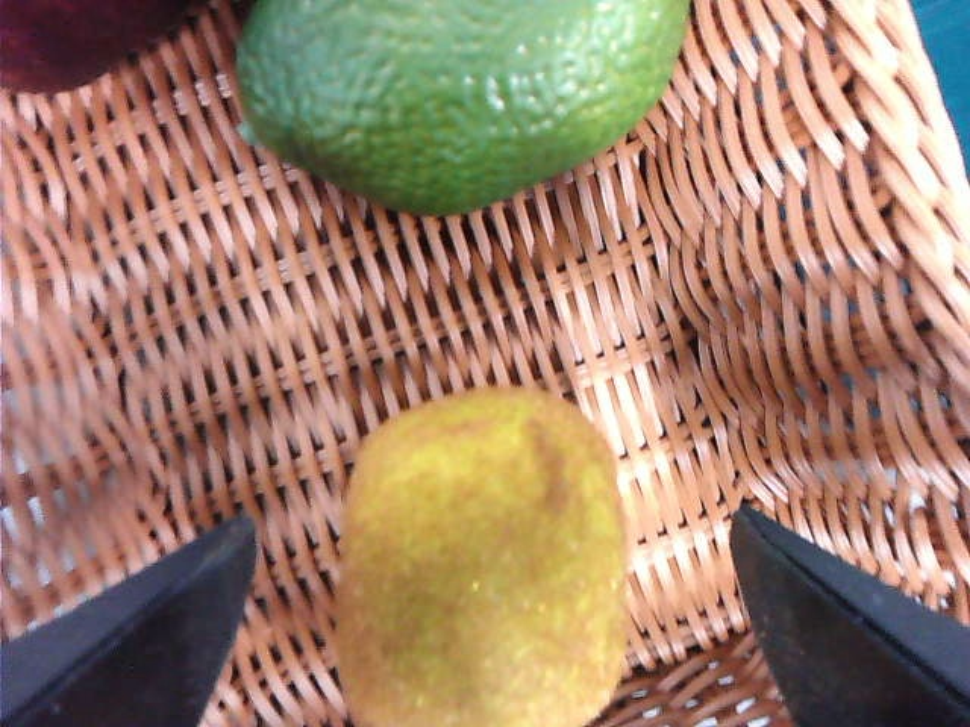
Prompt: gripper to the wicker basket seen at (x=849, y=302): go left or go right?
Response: right

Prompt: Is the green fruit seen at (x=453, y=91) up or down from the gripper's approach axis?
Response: up

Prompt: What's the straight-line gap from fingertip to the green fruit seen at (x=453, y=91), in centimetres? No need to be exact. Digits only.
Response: 8

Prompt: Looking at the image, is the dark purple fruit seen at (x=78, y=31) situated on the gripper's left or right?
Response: left

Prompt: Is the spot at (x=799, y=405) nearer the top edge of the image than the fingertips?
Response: yep

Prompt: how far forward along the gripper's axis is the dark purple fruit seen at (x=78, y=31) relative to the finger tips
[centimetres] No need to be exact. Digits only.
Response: 3

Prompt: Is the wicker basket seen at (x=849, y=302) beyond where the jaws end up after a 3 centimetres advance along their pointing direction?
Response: nope

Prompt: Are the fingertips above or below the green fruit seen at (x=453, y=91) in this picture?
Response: below

